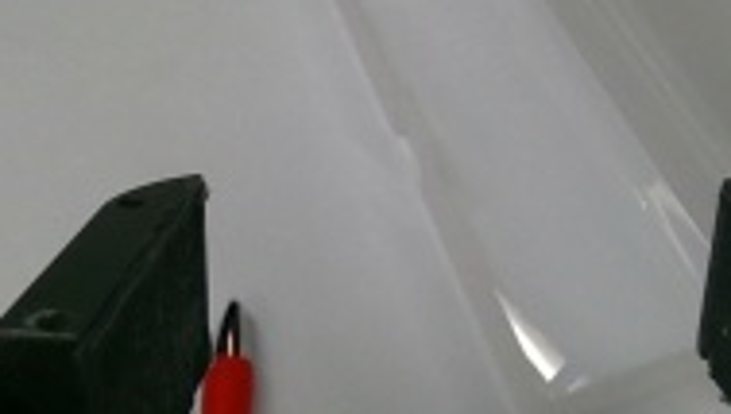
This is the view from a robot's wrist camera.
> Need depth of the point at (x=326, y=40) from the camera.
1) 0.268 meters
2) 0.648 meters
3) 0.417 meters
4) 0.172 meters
1
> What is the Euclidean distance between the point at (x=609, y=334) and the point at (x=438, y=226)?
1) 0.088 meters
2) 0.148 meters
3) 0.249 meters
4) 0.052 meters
4
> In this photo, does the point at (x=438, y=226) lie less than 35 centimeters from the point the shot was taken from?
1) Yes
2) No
1
